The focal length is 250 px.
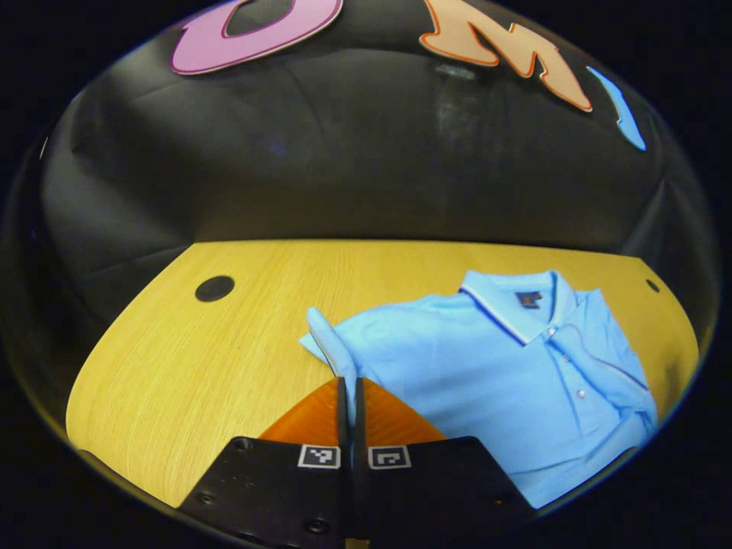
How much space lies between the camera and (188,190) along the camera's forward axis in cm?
26.1

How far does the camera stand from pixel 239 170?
253 millimetres

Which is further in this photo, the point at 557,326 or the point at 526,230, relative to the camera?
the point at 526,230

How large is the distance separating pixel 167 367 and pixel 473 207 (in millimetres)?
416

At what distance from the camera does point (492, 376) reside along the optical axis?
0.511 ft

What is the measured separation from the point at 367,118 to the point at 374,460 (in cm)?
31.2

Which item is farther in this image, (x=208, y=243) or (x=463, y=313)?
(x=208, y=243)

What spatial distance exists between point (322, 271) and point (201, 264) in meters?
0.188

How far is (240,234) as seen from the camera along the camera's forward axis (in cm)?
33.0

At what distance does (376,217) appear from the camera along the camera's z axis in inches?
12.51

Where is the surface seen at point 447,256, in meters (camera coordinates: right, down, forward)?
(0.109, -0.027, 0.313)

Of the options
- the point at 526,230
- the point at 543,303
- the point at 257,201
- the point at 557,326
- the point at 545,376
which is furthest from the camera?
the point at 526,230

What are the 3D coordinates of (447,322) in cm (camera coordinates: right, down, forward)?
(7.3, 4.8, 20.4)

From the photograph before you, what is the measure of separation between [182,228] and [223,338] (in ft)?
0.838

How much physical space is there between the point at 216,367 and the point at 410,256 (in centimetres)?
26.2

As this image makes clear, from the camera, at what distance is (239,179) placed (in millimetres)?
263

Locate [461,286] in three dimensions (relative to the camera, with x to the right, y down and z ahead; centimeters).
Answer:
(10.1, 1.4, 24.2)

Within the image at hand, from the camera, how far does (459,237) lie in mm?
341

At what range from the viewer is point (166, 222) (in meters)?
0.292

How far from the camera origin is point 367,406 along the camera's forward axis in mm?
102

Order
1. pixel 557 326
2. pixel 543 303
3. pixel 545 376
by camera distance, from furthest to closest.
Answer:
pixel 543 303
pixel 557 326
pixel 545 376

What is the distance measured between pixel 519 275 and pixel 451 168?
172mm
